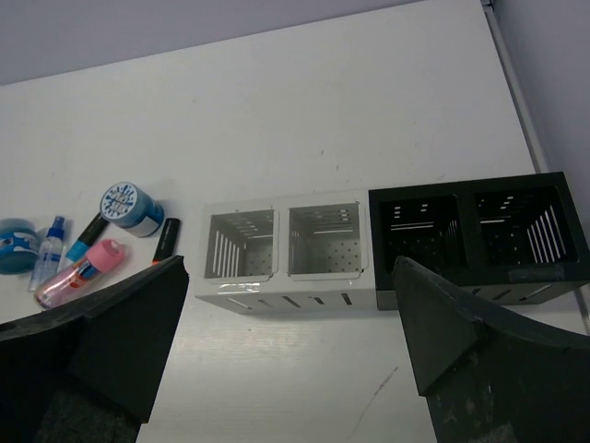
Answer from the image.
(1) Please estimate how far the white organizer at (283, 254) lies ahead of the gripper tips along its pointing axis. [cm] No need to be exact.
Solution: Still 13 cm.
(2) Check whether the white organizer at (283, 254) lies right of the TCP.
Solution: No
